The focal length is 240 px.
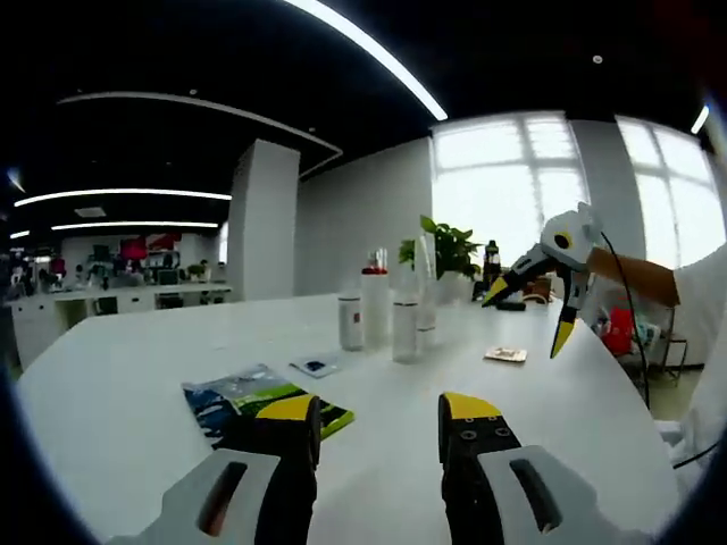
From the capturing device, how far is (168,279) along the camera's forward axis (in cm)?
252.1

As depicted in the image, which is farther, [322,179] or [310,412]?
[322,179]

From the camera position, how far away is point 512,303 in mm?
694

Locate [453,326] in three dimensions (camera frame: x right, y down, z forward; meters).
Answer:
(0.185, 0.095, 0.530)

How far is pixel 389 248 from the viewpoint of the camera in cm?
269.6

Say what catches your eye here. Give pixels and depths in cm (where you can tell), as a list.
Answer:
- big white round table (136, 386)
- small dark card (315, 366): 29.4 cm

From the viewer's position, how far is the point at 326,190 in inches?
129.23

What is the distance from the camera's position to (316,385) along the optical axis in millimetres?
241

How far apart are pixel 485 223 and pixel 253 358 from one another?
2301 millimetres

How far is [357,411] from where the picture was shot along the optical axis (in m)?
0.194

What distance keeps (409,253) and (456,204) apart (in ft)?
4.994

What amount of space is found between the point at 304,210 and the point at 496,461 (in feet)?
12.740

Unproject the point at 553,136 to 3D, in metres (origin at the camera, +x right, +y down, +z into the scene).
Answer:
(1.820, -1.508, 1.554)

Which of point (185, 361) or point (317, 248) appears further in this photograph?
point (317, 248)

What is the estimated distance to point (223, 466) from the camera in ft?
0.141

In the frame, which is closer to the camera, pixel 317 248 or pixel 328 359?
pixel 328 359

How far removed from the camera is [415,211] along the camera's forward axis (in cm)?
250.6

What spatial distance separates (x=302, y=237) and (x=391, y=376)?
3593 millimetres
